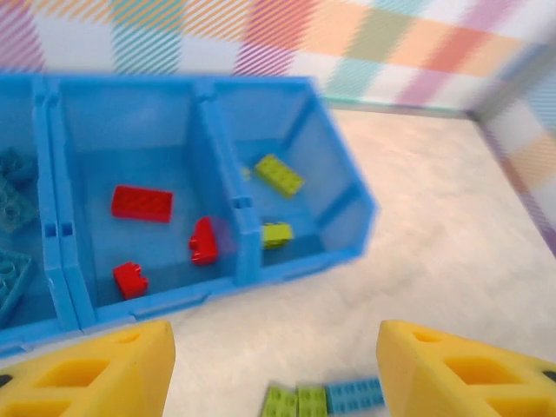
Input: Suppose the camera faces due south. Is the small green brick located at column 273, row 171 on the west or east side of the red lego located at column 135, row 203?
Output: West.
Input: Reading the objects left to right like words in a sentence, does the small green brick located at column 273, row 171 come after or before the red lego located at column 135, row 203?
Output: After.
